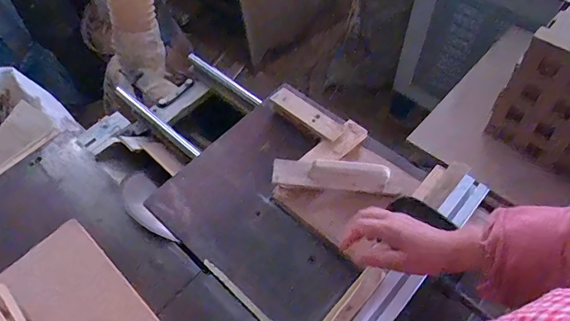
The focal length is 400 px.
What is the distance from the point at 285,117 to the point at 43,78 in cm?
123.2

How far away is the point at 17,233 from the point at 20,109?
277mm

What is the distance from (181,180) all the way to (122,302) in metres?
0.211

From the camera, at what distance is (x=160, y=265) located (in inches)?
24.05

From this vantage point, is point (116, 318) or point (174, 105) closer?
point (116, 318)

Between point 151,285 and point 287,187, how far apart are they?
0.819 feet

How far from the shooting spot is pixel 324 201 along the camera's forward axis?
631 millimetres

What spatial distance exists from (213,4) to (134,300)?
1348 millimetres

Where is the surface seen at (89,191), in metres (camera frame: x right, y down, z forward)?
(-0.331, 0.052, 0.683)

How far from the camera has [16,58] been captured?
57.80 inches

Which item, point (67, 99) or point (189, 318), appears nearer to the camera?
point (189, 318)

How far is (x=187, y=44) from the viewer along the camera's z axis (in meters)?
1.815

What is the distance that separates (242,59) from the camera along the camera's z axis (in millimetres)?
1835

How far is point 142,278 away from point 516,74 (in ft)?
2.259

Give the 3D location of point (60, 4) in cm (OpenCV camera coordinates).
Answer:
(-88.6, -61.7, 159.5)

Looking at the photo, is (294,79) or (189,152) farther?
(294,79)

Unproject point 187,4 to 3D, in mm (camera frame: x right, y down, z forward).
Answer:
(-405, -651, 1683)

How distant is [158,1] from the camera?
1727mm

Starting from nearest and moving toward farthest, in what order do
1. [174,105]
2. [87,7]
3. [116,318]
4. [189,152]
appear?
[116,318], [189,152], [174,105], [87,7]

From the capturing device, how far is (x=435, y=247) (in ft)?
1.476

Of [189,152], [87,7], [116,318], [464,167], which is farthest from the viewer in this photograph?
[87,7]

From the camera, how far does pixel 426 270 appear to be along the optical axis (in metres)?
0.457

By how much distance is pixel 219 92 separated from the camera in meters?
0.866
